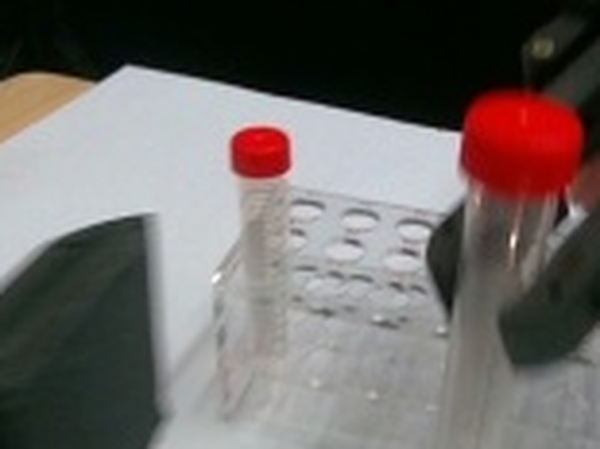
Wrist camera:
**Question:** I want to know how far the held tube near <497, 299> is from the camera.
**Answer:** About 16.6 cm from the camera.

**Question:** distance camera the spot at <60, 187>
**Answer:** Roughly 51.2 cm.

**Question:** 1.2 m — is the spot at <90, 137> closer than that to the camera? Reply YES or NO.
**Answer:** YES

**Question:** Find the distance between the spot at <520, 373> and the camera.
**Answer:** Estimated at 16.7 cm.

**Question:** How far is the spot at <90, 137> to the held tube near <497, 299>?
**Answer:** Somewhere around 44.2 cm.

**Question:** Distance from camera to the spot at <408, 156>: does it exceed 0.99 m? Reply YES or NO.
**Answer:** NO

